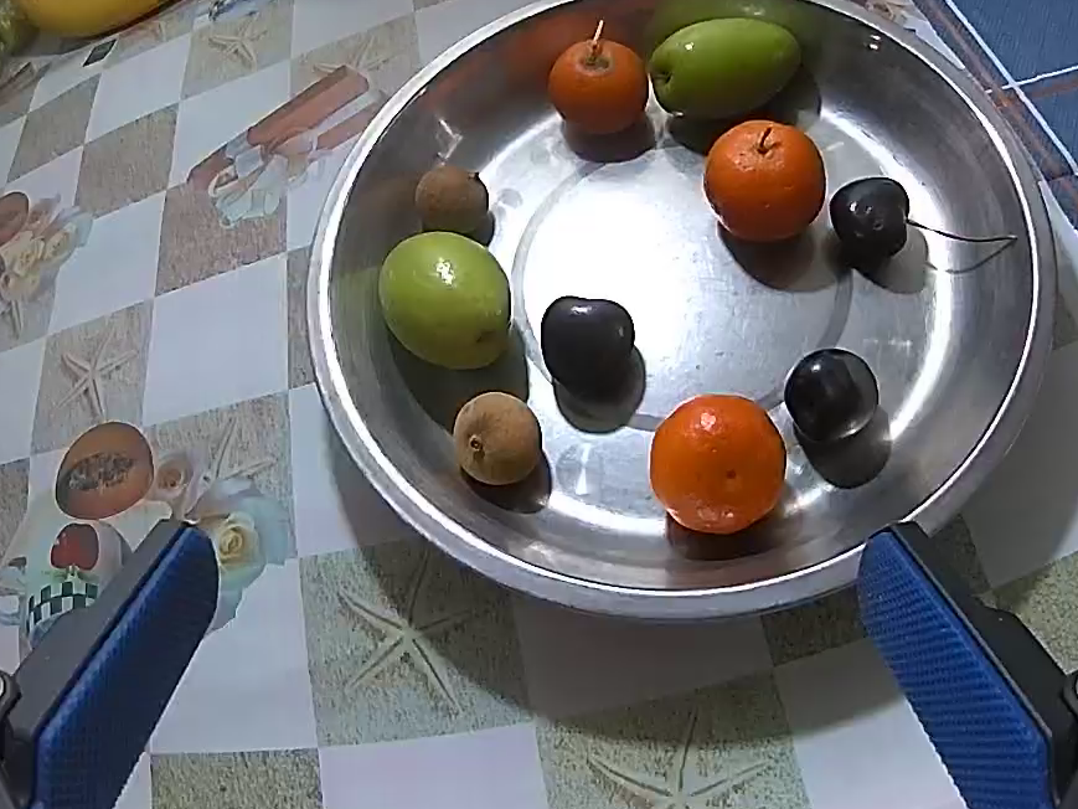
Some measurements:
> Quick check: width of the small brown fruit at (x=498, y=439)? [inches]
Approx. 0.9 inches
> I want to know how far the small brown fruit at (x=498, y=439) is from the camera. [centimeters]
Approx. 21.0 centimeters
